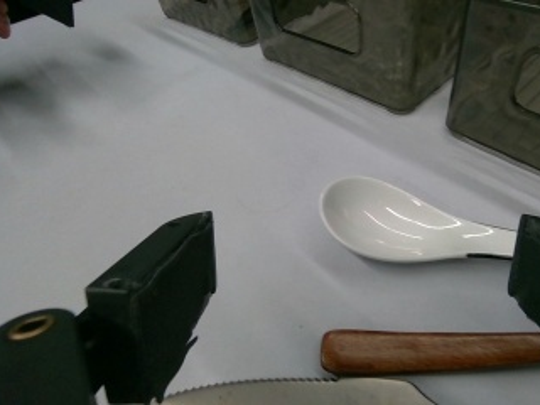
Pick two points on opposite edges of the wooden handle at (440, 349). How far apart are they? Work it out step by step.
True size ≈ 1.3 cm
Opposite edges: (440, 333), (440, 370)
Apparent size = 370 − 333 = 37 px
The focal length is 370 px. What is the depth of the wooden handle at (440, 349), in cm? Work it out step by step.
Depth = focal length × true size / apparent size = 370 × 1.3 / 37 = 13.0 cm
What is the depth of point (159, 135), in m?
0.255
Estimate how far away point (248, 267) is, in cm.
17.4
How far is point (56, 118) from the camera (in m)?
0.288
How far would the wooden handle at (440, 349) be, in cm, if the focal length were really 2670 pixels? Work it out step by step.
Depth = focal length × true size / apparent size = 2670 × 1.3 / 37 = 93.8 cm
